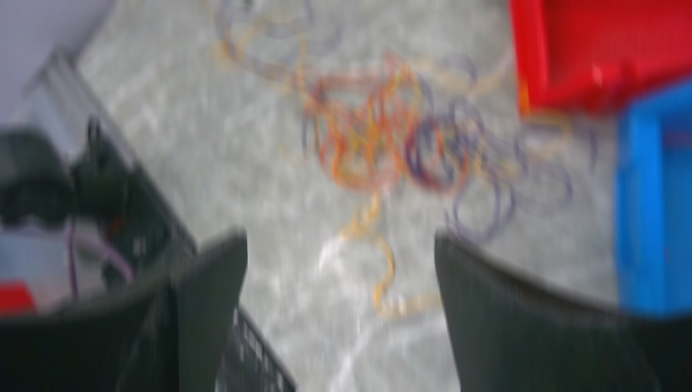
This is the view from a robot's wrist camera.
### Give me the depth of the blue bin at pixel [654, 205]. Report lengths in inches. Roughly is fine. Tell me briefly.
Maybe 9 inches.

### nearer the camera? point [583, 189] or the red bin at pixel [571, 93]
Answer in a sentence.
The red bin at pixel [571, 93] is the nearer one.

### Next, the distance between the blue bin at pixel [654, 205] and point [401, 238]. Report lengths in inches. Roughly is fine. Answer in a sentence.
It's about 7 inches.

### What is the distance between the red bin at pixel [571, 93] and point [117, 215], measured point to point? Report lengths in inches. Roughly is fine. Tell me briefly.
Somewhere around 19 inches.

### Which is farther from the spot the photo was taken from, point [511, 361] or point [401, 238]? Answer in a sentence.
Point [401, 238] is more distant.

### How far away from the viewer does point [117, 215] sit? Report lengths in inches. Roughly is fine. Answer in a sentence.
It's 17 inches away.

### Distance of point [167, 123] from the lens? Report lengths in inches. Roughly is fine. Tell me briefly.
Depth: 18 inches.

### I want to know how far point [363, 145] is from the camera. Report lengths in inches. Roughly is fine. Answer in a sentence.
It's 14 inches away.

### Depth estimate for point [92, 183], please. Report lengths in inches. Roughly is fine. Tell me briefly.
16 inches or so.

